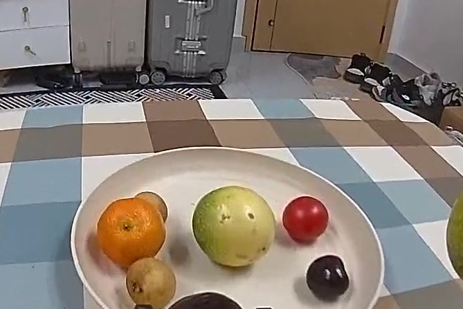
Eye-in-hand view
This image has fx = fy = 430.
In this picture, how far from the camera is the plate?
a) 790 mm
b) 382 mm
b) 382 mm
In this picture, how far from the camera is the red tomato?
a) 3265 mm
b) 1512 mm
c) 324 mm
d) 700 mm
c) 324 mm
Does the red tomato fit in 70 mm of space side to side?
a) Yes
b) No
a) Yes
